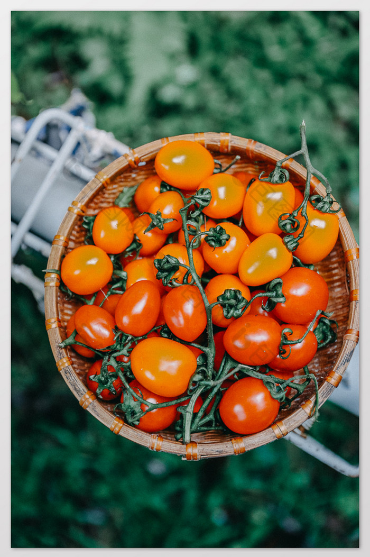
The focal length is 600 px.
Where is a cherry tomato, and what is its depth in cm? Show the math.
Position in the image: (163, 366)
Opposite edges: (132, 351), (190, 377)
Size in the image = √((190 − 132)² + (377 − 351)²) = 64 px
Actual size ≈ 4.0 cm
Depth = focal length × actual size ÷ size in the image = 600 × 4.0 ÷ 64 = 37.5 cm
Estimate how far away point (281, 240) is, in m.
0.394
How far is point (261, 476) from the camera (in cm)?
45.9
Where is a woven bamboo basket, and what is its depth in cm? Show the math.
Position in the image: (329, 271)
Opposite edges: (69, 210), (340, 380)
Size in the image = √((340 − 69)² + (380 − 210)²) = 320 px
Actual size ≈ 22.5 cm
Depth = focal length × actual size ÷ size in the image = 600 × 22.5 ÷ 320 = 42.2 cm
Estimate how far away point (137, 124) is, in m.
0.466
